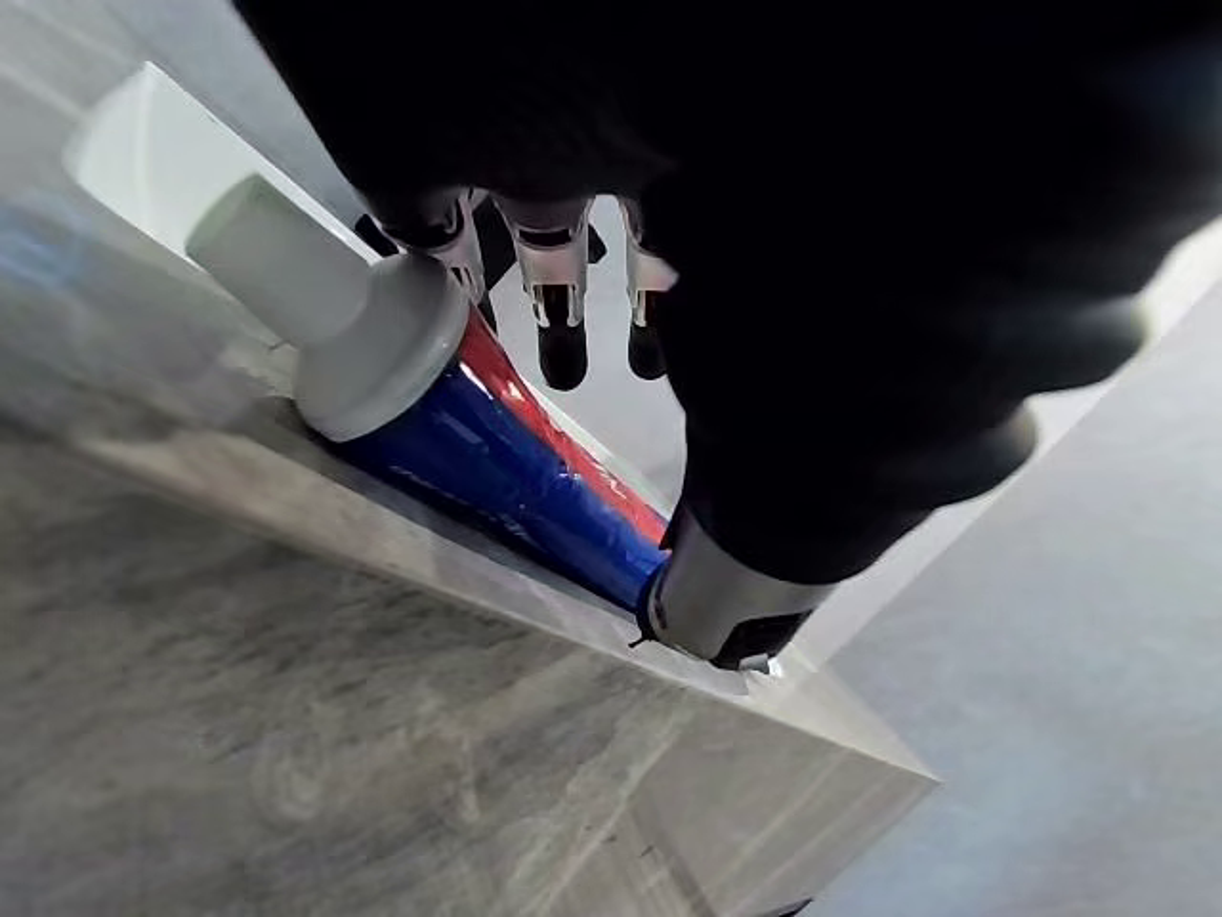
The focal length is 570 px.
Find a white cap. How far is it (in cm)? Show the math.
Position in the image: (264, 249)
Edges: (246, 305), (316, 224)
Size in pixels = sqrt((316 - 246)**2 + (305 - 224)**2) = 107 px
True size ~ 1.7 cm
Distance from the camera = focal length * true size / size in pixels = 570 * 1.7 / 107 = 9.1 cm
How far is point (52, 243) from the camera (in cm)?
7.7
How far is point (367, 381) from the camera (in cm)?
9.2
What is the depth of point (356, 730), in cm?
8.2
